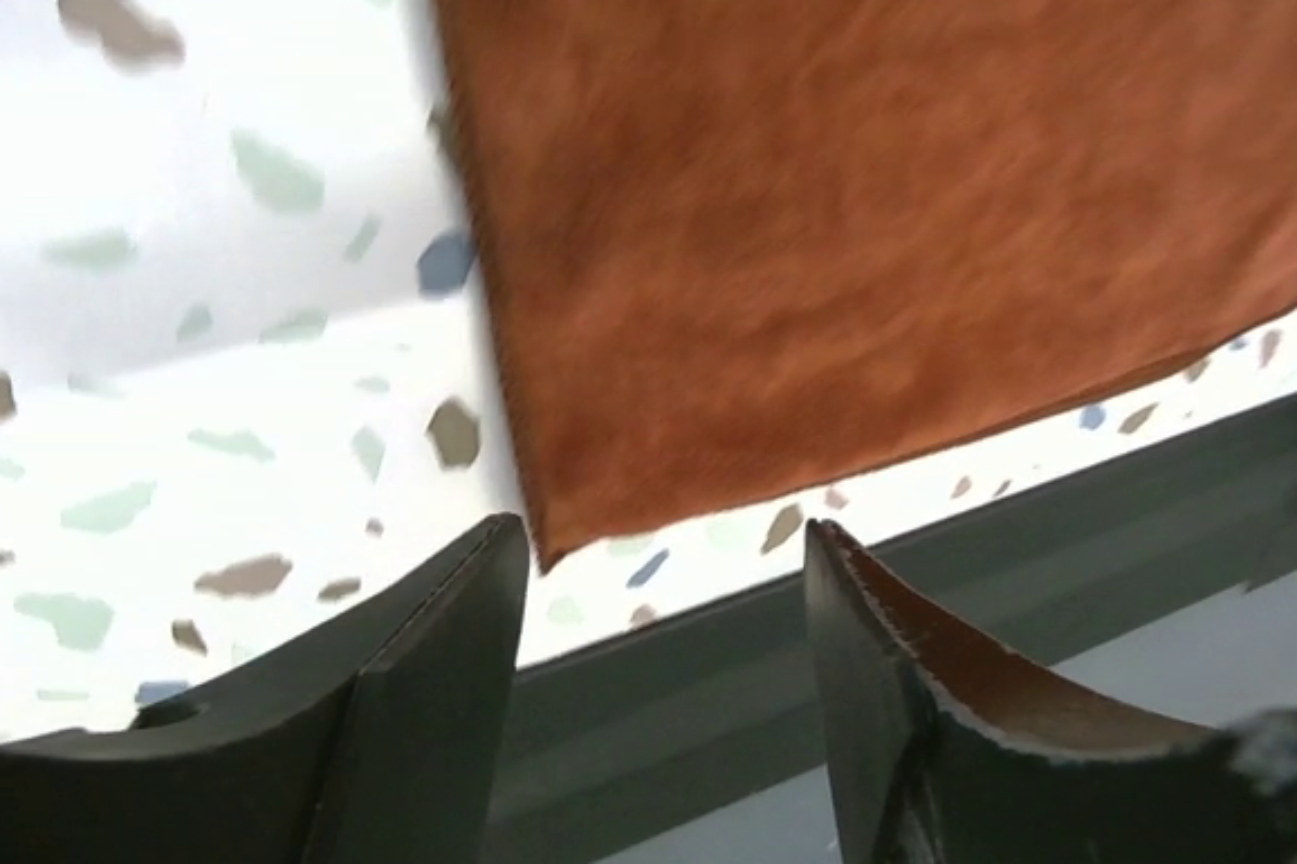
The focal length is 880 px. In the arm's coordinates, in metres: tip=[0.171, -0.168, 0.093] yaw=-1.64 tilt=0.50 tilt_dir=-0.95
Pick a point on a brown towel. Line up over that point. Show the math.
Brown towel: at (878, 153)
Spot straight below the gripper: (550, 340)
Gap right in the image ≈ 0.086 m
Gap up in the image ≈ 0.036 m
Image right, in the arm's axes = (cos(yaw), sin(yaw)) = (cos(-1.64), sin(-1.64)) = (-0.069, -0.998)
Image up, in the arm's axes = (-sin(yaw), cos(yaw)) = (0.998, -0.069)
Move = gap right × image right + gap up × image up = 0.086 × (-0.069, -0.998) + 0.036 × (0.998, -0.069) = (0.030, -0.088) m
Target = tip + move = (0.171, -0.168) + (0.030, -0.088) = (0.201, -0.256) m
Distance to move = √(0.030² + (-0.088)²) = 0.093 m
Lined up before moving (within 0.02 m)? 0.093 ≥ 0.02, so no
